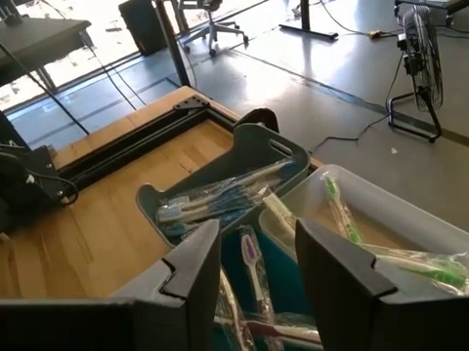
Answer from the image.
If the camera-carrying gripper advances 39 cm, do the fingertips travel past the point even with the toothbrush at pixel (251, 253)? yes
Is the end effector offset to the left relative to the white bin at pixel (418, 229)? yes
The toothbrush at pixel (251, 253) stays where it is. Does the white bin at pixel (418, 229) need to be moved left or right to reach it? left
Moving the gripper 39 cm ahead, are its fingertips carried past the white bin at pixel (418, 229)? yes
